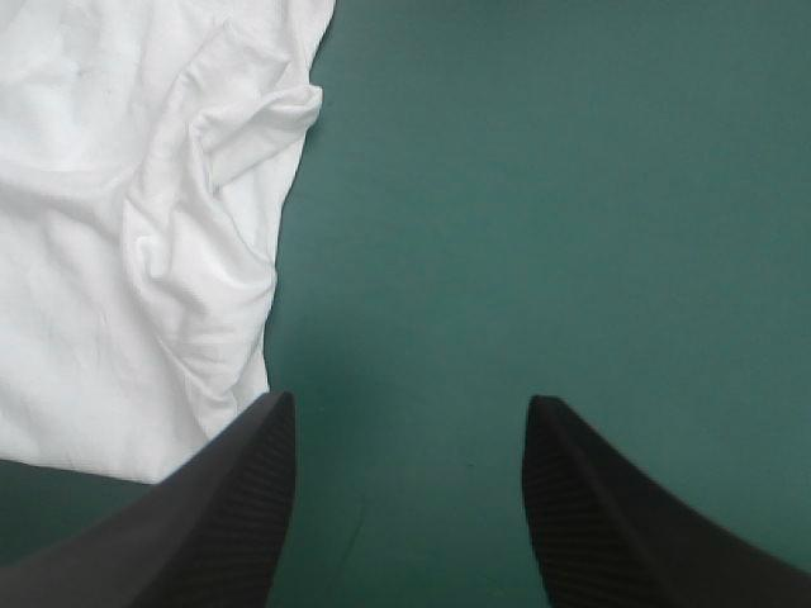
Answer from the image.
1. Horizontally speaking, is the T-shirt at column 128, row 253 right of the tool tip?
No.
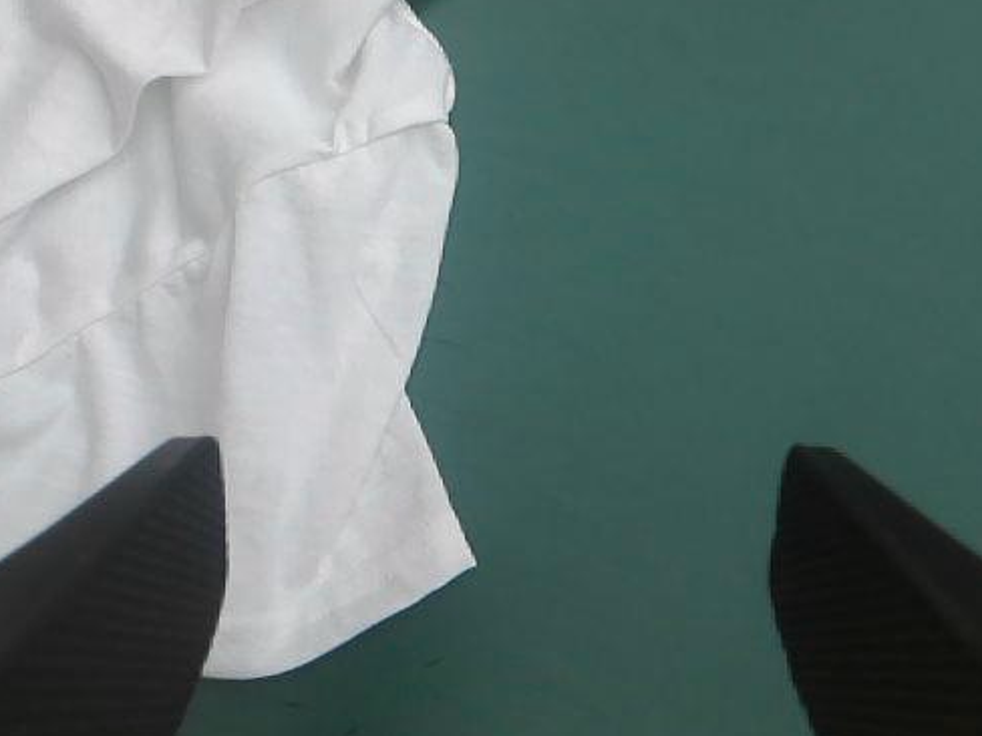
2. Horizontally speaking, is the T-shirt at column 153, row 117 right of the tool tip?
No.
